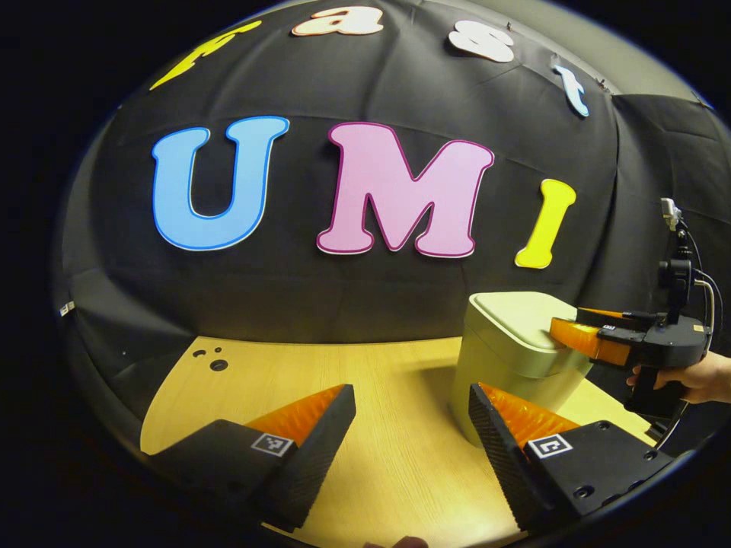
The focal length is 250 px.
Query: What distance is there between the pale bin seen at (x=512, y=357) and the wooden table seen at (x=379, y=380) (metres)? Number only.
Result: 0.361
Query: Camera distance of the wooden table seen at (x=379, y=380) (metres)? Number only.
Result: 0.521
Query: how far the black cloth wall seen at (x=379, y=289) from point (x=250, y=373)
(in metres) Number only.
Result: 0.405
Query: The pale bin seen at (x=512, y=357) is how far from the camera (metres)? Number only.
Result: 0.238
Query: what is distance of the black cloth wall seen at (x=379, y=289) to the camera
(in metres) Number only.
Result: 0.562
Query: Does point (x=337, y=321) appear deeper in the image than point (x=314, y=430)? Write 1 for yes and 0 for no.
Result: 1
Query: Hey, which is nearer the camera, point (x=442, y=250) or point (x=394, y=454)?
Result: point (x=394, y=454)
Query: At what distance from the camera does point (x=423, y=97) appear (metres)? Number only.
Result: 0.380
